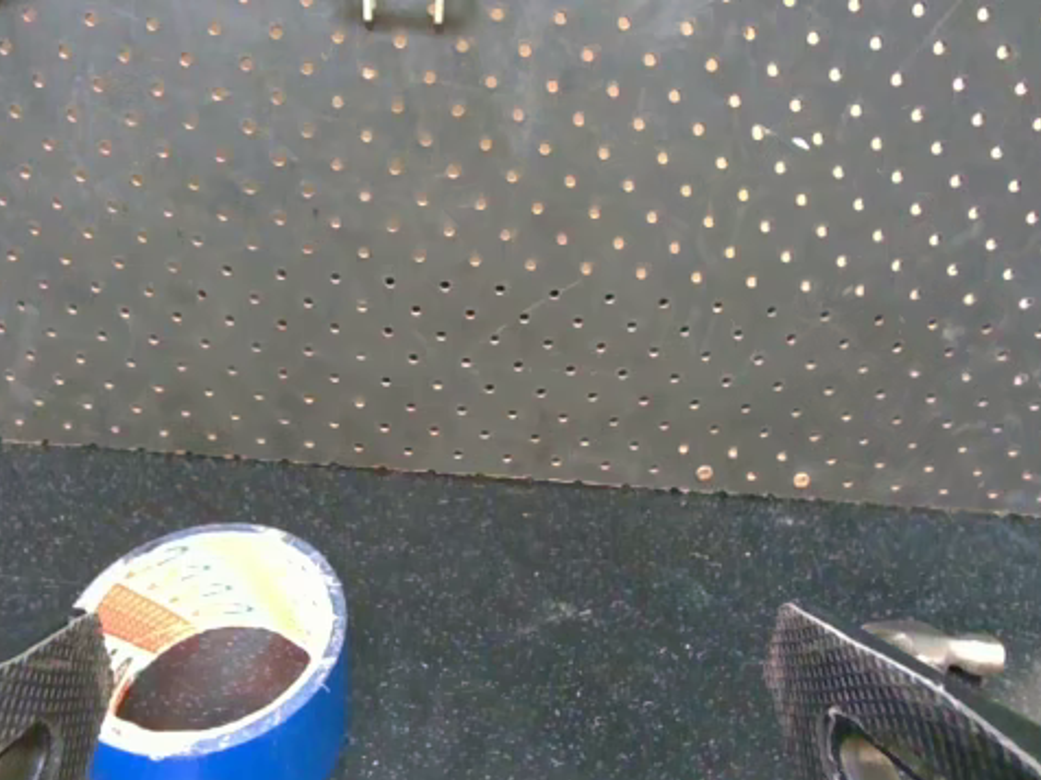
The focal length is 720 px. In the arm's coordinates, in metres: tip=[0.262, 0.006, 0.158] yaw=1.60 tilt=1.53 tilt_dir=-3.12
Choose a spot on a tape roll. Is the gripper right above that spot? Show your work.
Tape roll: pixel (217, 654)
Spot straight below the gripper: below the picture
Error right in the picture ≈ -0.079 m
Error up in the picture ≈ 0.115 m
Picture right, in the arm's axes = (cos(yaw), sin(yaw)) = (cos(1.60), sin(1.60)) = (-0.029, 1.000)
Picture up, in the arm's axes = (-sin(yaw), cos(yaw)) = (-1.000, -0.029)
Move = error right × picture right + error up × picture up = -0.079 × (-0.029, 1.000) + 0.115 × (-1.000, -0.029) = (-0.113, -0.082) m
New position = tip + move = (0.262, 0.006) + (-0.113, -0.082) = (0.149, -0.076) m
Distance to move = √((-0.113)² + (-0.082)²) = 0.140 m
Lined up (within 0.02 m)? 0.140 ≥ 0.02, so no
